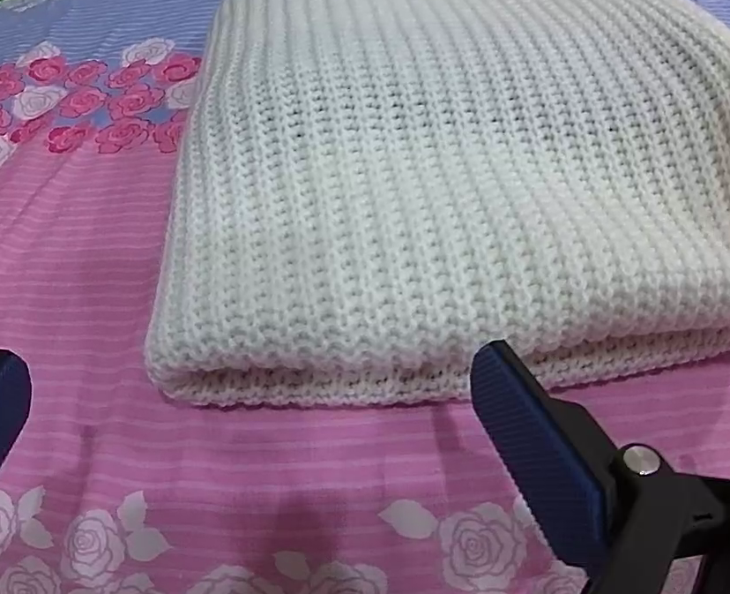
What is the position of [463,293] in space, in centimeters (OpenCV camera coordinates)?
(2.4, 0.0, 13.3)

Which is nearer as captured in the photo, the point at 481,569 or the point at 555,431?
the point at 555,431

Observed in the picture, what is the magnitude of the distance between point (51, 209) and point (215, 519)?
16.1 cm

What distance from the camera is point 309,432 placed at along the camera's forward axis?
0.498 ft

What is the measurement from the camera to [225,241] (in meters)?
0.143

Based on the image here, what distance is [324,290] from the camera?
0.134 m

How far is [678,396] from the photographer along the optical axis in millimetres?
147

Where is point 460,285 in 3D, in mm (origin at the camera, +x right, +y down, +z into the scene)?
(24, -2, 133)

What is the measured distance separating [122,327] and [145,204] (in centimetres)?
6.6

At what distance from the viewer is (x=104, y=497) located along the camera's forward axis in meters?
0.132

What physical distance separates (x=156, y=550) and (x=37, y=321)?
0.097 m

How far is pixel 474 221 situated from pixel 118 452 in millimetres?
118

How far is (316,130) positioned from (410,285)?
57 millimetres

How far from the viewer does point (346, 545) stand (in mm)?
130

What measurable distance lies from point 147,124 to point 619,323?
0.240 m

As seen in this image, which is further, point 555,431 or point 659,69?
point 659,69

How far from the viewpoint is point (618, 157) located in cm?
15.2

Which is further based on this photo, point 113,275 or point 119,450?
point 113,275

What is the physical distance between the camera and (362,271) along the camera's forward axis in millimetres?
136

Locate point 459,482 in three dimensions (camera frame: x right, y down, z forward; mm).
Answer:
(28, 51, 142)

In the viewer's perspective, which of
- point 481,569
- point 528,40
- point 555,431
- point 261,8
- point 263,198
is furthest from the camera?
point 261,8

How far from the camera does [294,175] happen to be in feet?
0.493

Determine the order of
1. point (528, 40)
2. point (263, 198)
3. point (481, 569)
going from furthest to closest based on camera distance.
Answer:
point (528, 40) → point (263, 198) → point (481, 569)
